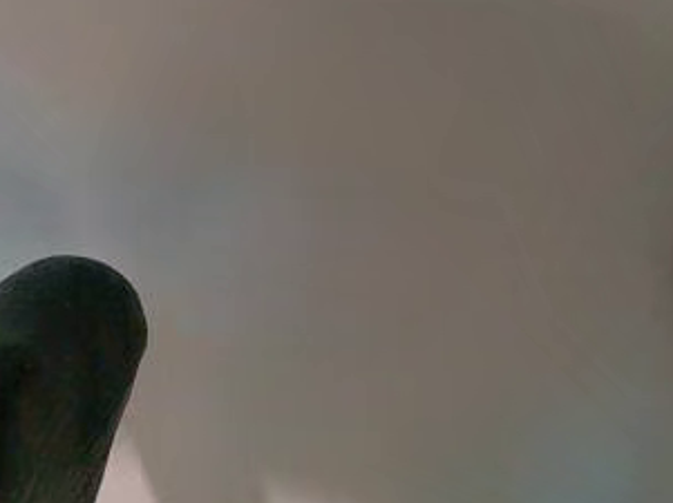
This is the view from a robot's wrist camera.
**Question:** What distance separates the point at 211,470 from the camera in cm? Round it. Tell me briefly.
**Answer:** About 12 centimeters.

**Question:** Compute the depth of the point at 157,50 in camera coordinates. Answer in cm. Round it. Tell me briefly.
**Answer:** I'd say 9 centimeters.

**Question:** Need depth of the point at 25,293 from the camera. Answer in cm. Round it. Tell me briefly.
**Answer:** I'd say 8 centimeters.

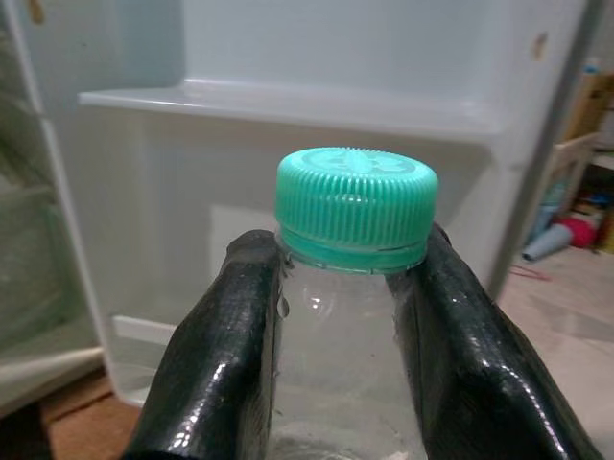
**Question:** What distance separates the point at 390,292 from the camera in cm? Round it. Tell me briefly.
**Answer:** About 8 centimeters.

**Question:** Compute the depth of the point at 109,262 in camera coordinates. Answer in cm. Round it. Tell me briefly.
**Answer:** I'd say 37 centimeters.

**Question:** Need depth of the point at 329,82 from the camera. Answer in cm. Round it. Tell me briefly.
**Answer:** I'd say 30 centimeters.

